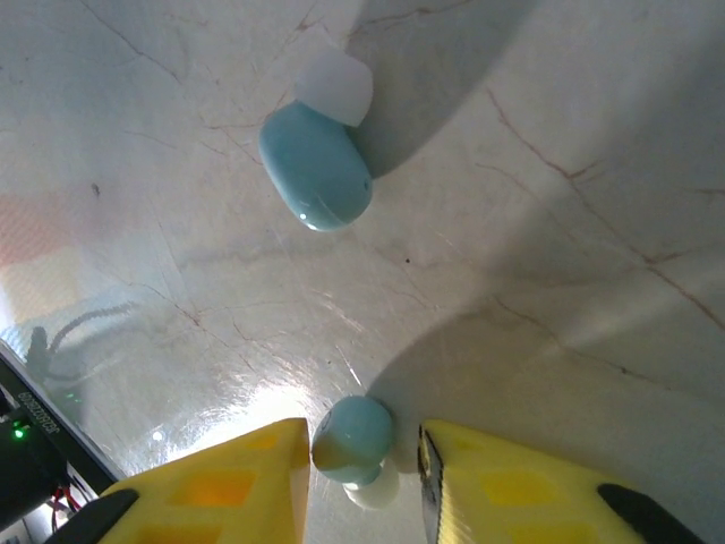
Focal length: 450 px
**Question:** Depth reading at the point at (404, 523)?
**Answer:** 10.7 centimeters

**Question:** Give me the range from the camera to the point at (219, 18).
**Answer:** 8.5 centimeters

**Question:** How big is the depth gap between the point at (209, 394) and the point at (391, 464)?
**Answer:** 4.5 centimeters

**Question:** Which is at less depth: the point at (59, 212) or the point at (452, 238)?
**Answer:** the point at (452, 238)

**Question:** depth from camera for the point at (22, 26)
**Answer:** 13.0 centimeters

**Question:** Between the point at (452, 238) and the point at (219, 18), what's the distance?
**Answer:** 6.1 centimeters

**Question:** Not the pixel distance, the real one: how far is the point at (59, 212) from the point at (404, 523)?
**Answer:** 15.9 centimeters

